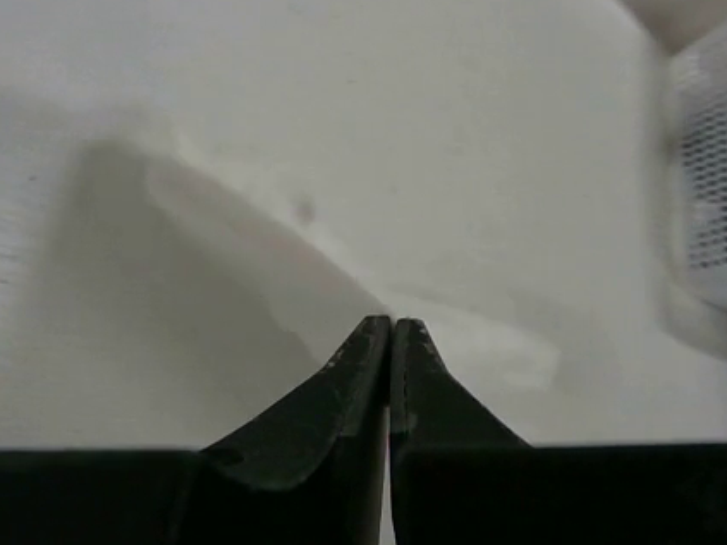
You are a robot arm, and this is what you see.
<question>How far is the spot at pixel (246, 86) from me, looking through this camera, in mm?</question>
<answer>347</answer>
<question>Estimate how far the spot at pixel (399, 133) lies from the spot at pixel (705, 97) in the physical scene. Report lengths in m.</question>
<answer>0.450</answer>
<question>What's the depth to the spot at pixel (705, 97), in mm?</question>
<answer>691</answer>
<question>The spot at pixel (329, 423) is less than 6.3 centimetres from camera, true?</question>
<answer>No</answer>
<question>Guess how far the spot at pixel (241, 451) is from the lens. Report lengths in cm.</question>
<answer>8.1</answer>
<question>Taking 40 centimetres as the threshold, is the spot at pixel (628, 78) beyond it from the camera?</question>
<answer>Yes</answer>
